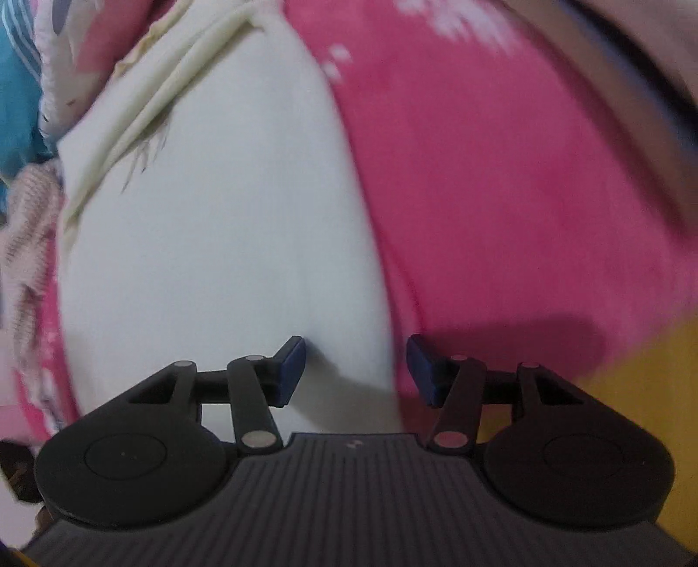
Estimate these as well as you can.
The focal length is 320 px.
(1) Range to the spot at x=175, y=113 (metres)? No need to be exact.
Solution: Somewhere near 0.23 metres.
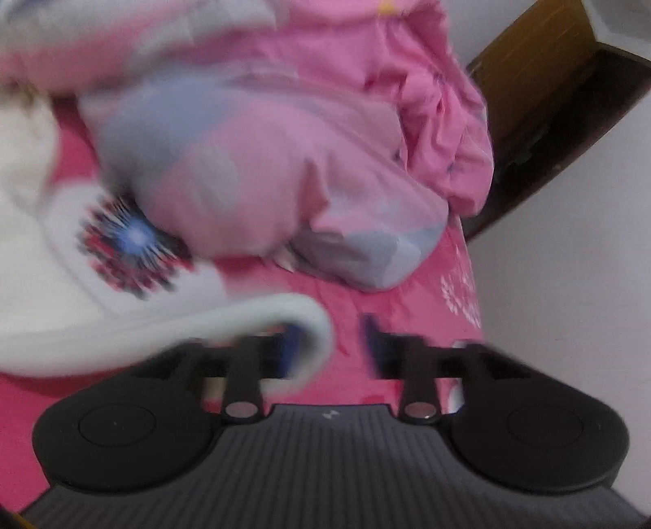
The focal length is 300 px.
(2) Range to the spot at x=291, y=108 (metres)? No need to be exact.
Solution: Somewhere near 0.24 metres.
